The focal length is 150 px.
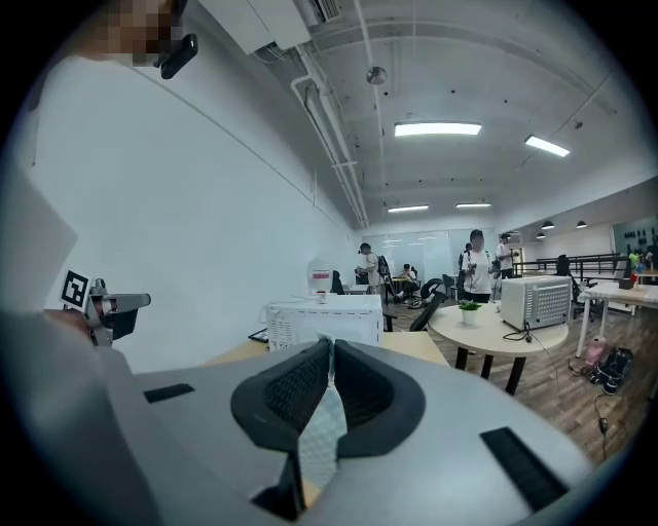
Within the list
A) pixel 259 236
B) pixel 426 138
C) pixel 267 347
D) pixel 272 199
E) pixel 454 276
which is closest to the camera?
pixel 267 347

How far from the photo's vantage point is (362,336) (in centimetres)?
47.1

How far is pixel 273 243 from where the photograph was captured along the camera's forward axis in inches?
52.97

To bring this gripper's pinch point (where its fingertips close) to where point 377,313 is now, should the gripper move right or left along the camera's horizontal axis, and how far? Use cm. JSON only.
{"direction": "right", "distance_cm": 15.5}

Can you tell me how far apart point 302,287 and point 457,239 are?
5.431 meters

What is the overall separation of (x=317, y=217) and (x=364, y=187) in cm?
317.7

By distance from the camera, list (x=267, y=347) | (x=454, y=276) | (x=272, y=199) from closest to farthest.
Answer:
(x=267, y=347) < (x=272, y=199) < (x=454, y=276)

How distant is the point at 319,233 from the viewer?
2432 millimetres

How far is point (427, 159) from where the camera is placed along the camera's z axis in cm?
308.6

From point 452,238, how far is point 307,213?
5084mm

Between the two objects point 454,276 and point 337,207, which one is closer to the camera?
point 337,207

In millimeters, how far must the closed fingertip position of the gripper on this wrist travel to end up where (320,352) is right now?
13

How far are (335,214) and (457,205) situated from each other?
4.121 m

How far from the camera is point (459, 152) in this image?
256.5cm

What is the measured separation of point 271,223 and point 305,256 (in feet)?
2.318

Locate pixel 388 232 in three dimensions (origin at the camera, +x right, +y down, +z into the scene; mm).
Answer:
(1963, -1077, 5159)

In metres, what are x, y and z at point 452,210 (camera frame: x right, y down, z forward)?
(4.238, -1.876, 4.463)

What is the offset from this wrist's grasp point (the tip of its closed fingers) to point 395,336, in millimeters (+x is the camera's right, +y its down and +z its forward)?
(371, 363, 697)

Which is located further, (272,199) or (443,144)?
(443,144)

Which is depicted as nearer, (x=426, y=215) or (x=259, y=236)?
(x=259, y=236)

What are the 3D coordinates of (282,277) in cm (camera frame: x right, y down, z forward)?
(-47.1, 13.6, 144.0)

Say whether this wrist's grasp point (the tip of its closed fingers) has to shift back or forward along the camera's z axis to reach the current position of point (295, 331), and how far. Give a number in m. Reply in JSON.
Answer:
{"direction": "forward", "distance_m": 0.446}

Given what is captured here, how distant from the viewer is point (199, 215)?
2.259 ft

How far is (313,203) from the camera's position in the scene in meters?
2.233

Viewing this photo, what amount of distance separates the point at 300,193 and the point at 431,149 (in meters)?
3.267

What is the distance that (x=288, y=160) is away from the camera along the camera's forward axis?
5.221 feet

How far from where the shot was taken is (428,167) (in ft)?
11.184
